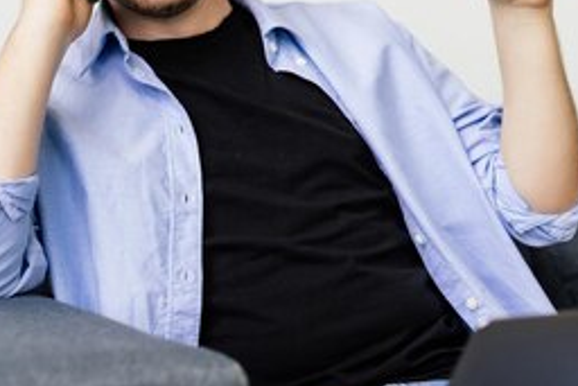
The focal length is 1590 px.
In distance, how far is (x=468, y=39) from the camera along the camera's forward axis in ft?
8.08

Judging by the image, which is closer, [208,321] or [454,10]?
[208,321]

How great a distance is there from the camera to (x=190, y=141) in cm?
165

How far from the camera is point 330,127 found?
1741mm

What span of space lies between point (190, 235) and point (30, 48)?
25 cm

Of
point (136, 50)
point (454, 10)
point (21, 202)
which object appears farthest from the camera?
point (454, 10)

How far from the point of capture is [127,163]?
1.62 m

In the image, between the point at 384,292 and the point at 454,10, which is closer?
the point at 384,292

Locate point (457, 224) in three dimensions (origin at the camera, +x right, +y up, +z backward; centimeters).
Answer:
(19, -4, -176)

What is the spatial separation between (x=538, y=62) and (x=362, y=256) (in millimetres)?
282

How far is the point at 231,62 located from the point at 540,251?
0.58m

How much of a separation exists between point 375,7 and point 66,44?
0.49 m

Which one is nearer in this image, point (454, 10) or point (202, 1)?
point (202, 1)

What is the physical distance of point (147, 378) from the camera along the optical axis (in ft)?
3.53

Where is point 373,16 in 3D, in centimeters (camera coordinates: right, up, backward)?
(10, 21, -188)

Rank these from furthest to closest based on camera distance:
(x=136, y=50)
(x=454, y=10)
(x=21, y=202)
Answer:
(x=454, y=10)
(x=136, y=50)
(x=21, y=202)

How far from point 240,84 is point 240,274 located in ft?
0.81

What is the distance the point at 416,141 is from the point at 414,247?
0.14 meters

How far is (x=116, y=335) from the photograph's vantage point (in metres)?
1.20

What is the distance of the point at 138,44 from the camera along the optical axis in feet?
5.80

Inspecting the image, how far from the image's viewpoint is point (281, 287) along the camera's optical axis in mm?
1606

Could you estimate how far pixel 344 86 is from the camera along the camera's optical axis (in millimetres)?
1773

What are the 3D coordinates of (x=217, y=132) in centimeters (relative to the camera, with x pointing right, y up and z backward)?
(-8, 6, -168)
